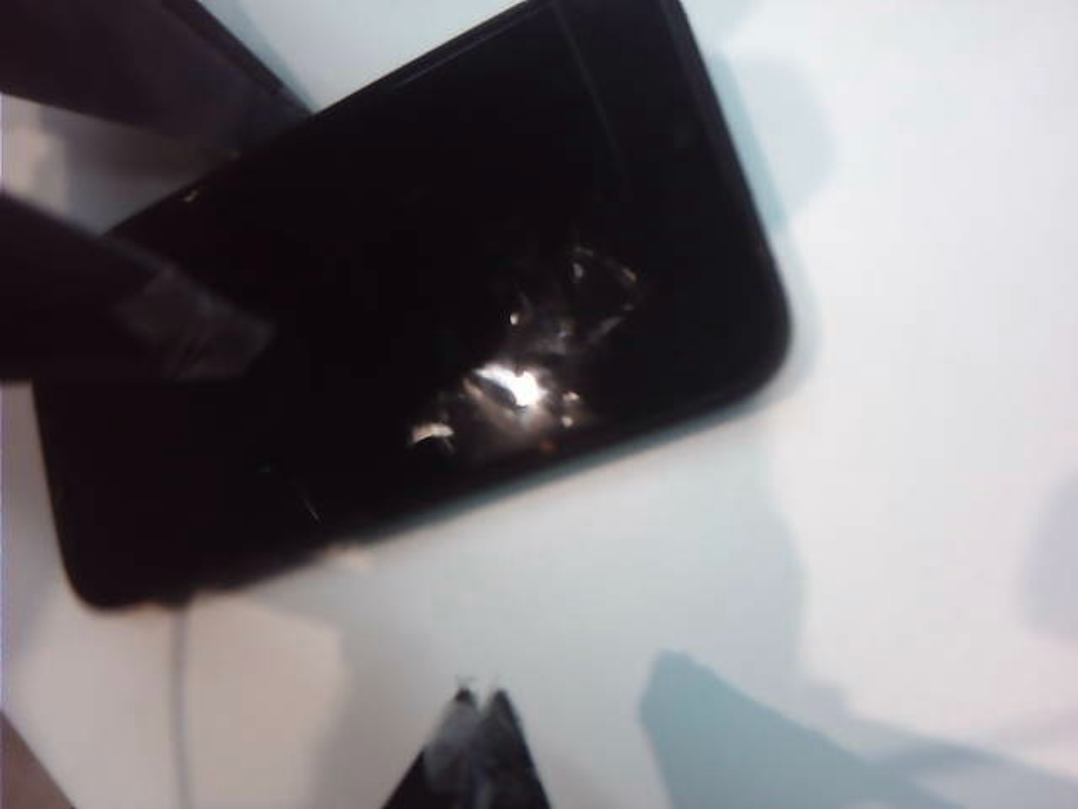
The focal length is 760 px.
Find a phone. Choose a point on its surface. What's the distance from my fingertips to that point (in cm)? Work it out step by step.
Where the fingertips would meet: at (477, 700), depth ≈ 9.6 cm
Phone: at (502, 257), depth ≈ 13.5 cm
Ahead = object depth - fingertip depth = 13.5 - 9.6 = 3.9 cm
Right of the fingertips ≈ 0.1 cm
Down from the fingertips ≈ -6.3 cm
Total distance = sqrt(ahead^2 + right^2 + down^2) = sqrt(3.9^2 + 0.1^2 + (-6.3)^2) = 7.4 cm
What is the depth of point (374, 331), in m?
0.143
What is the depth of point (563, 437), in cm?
13.2
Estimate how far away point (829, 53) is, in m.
0.126
